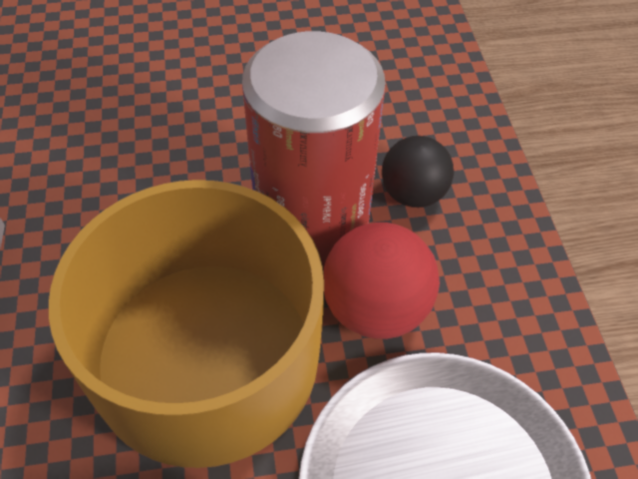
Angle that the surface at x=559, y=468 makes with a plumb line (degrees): 60
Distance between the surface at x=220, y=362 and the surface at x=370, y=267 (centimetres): 9.6
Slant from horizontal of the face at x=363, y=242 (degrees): 23
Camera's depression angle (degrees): 55
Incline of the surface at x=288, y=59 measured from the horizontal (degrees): 0
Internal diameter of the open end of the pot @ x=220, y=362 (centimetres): 11.2
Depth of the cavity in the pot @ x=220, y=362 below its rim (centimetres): 6.9
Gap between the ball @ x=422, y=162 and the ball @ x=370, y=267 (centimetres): 3.5
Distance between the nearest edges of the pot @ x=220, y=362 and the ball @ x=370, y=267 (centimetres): 0.5
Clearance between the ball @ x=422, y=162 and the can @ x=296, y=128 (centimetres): 1.4
